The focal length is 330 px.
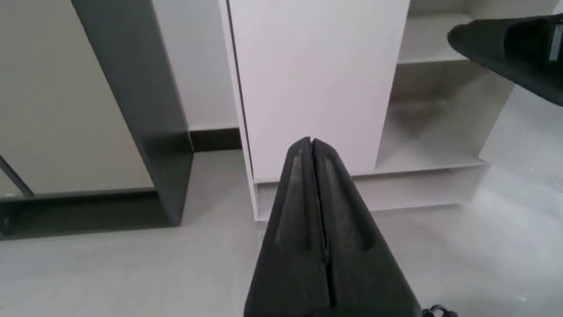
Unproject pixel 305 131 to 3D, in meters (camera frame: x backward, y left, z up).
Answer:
(-0.591, -0.042, 0.048)

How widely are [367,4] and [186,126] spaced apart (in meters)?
0.58

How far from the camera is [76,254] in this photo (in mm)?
717

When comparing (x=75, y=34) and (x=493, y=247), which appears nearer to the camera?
(x=75, y=34)

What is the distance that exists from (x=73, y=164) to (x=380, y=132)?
56.7cm

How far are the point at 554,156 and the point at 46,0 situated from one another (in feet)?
2.72

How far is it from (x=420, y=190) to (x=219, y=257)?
47.9 cm

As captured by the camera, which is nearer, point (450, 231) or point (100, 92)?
point (100, 92)

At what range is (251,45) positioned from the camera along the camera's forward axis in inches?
19.07

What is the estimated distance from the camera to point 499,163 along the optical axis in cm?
64.5

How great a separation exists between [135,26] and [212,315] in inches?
21.79

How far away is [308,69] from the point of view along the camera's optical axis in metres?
0.52

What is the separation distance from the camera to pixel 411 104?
0.80 meters

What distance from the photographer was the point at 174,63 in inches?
31.00

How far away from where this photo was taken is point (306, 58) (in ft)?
1.65

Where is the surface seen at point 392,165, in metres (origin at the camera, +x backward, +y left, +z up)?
(-0.677, -0.228, -0.014)

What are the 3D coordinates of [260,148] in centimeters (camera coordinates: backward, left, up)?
(-61.4, 3.9, 1.8)

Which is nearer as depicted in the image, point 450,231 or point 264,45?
point 264,45

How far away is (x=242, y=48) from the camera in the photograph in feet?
1.60

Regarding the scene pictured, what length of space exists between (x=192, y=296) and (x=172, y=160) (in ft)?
0.98

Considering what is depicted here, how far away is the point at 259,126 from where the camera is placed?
58.1 centimetres
